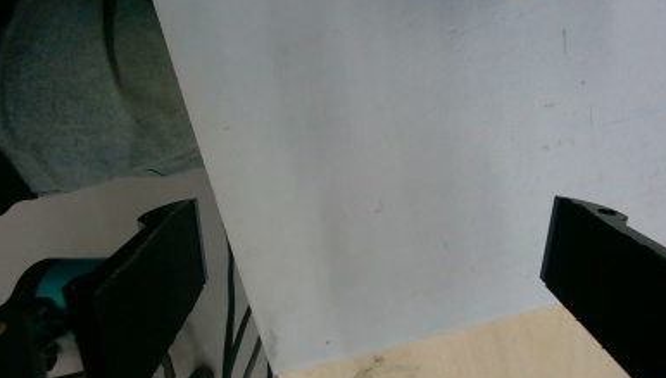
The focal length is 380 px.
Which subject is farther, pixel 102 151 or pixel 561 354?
pixel 102 151

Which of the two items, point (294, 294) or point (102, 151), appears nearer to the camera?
point (294, 294)

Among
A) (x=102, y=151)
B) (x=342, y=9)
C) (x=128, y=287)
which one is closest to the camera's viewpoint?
(x=128, y=287)

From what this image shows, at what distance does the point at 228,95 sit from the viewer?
0.224 meters

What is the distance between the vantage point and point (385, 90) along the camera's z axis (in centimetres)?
23.0

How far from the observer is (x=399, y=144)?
237mm

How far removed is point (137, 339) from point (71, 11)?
33.6cm

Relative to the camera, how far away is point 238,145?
0.754 ft

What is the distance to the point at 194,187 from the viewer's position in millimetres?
819

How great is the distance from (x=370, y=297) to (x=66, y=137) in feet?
0.912

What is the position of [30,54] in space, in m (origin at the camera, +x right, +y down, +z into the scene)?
(-0.236, -0.105, 0.290)

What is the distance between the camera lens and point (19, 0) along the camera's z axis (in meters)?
0.291

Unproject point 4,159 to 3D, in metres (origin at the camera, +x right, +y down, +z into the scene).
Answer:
(-0.273, -0.024, 0.308)

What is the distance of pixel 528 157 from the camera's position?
9.64 inches

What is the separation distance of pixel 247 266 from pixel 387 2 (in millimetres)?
185

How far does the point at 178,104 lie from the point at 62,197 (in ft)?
2.169

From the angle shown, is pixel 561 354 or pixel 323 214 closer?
pixel 323 214

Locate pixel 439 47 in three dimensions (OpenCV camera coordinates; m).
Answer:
(0.065, -0.086, 0.228)

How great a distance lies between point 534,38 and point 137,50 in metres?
0.299

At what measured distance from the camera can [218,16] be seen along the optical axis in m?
0.216

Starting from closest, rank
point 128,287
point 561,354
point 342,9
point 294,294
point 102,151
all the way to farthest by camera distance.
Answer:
point 128,287 < point 342,9 < point 294,294 < point 561,354 < point 102,151

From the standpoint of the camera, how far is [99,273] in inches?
2.52

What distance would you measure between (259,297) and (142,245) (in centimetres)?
18.8
